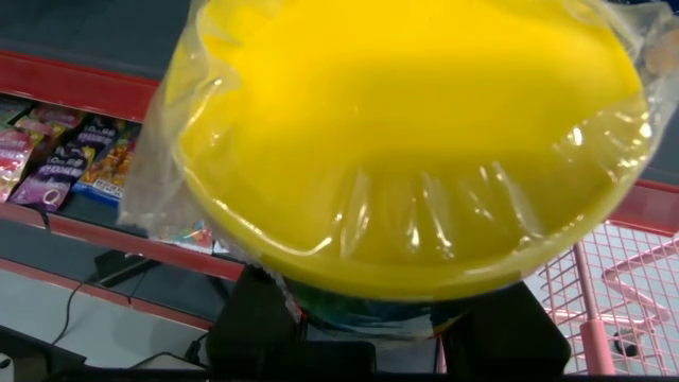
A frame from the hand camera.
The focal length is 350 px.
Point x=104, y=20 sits 346 mm from the camera.
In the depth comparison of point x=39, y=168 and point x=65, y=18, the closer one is point x=65, y=18.
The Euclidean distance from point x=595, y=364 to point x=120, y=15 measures 609 mm.
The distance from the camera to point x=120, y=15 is 353 mm.
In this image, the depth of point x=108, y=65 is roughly 304 mm.
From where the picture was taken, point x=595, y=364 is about 367 mm away.
